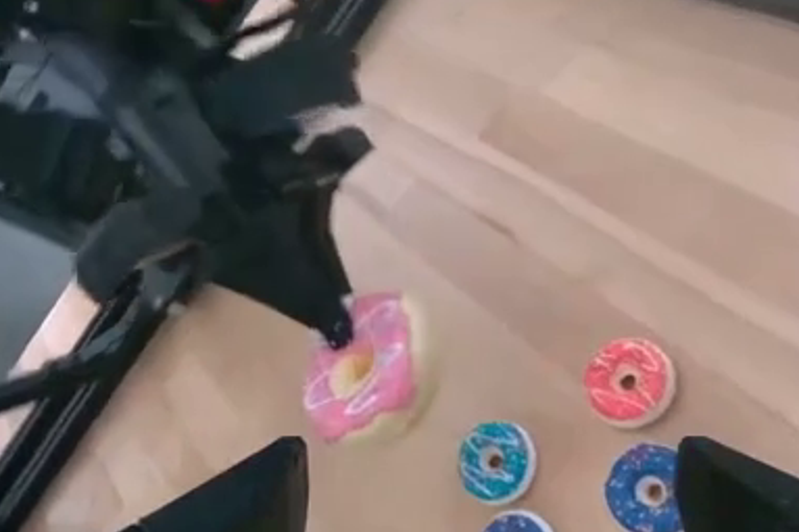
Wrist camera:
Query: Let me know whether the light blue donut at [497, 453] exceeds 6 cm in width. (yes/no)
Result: no
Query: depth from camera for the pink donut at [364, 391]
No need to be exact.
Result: about 31 cm
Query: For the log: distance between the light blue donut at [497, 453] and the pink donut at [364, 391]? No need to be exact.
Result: about 12 cm
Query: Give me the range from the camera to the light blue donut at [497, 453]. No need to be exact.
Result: about 40 cm
